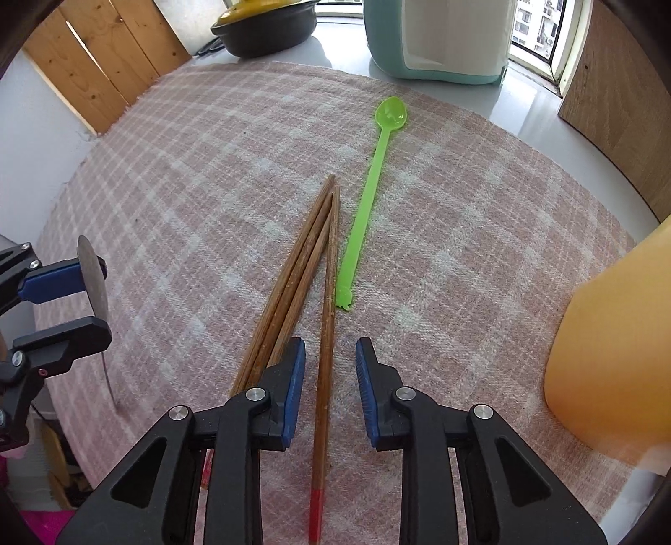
Which has the larger depth value, the green plastic spoon seen at (369, 197) or point (157, 181)? -> Point (157, 181)
Estimate how far from the lens the red-tipped wooden chopstick seen at (326, 336) is. I need it in cm. -> About 13.0 centimetres
What's the camera depth reading for point (318, 475) in cm? -> About 10.8 centimetres
how far away is point (355, 397) from the camera in this shot
I need it in cm. -> About 12.0 centimetres
which one is more distant point (362, 499) or point (532, 261) -> Point (532, 261)
